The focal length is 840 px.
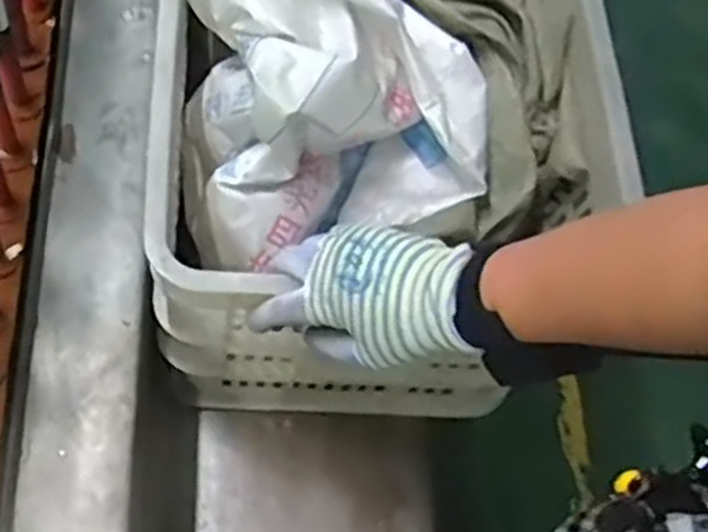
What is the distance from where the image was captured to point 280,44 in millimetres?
633

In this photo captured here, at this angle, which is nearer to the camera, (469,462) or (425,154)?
(425,154)

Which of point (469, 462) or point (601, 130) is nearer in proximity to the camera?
point (601, 130)

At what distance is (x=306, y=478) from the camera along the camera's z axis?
85.4 centimetres

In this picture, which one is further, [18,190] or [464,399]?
[464,399]

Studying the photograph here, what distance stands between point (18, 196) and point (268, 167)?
0.22 m

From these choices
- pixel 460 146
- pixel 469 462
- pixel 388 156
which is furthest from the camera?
pixel 469 462

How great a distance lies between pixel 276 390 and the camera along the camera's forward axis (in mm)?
841

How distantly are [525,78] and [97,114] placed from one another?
1.267ft

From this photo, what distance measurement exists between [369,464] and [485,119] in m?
0.37

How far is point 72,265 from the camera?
712mm

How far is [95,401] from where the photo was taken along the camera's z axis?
64.4cm

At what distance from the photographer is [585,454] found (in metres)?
1.77

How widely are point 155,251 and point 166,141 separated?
3.70 inches

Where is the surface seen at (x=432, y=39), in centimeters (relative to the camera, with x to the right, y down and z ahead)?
(5.9, -18.3, 71.9)

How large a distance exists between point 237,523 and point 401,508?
16.6 cm

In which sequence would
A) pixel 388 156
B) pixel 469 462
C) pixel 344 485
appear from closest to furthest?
pixel 388 156 → pixel 344 485 → pixel 469 462

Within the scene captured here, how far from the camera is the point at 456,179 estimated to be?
0.72m

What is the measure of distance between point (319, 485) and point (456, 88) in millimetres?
406

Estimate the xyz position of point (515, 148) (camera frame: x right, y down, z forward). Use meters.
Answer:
(0.127, -0.095, 0.733)

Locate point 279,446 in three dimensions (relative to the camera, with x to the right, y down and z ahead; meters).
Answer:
(-0.079, 0.188, 0.866)

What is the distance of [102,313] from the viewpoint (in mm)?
686

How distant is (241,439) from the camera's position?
0.86 metres
